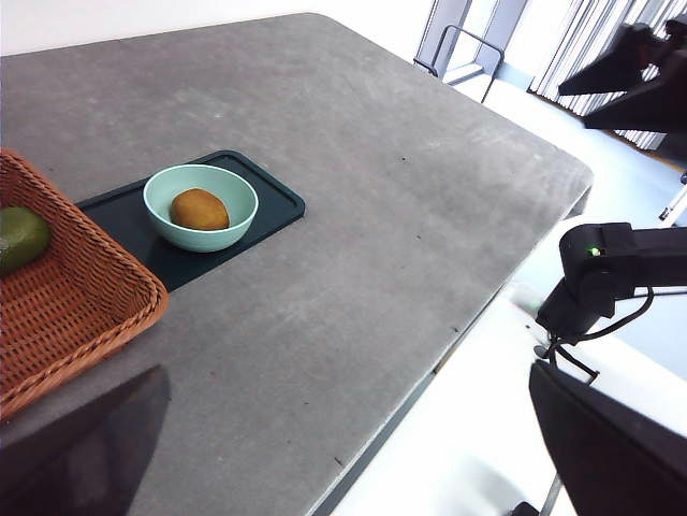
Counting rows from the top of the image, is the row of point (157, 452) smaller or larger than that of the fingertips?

larger

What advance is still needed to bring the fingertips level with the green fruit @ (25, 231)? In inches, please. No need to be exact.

13

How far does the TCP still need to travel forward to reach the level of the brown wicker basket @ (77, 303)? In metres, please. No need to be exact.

0.31

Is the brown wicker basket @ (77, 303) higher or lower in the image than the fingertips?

higher

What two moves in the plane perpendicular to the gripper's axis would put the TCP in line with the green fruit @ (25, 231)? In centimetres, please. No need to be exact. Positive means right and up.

(-30, -6)

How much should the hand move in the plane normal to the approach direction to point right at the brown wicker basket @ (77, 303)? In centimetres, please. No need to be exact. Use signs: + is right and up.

(-26, -13)

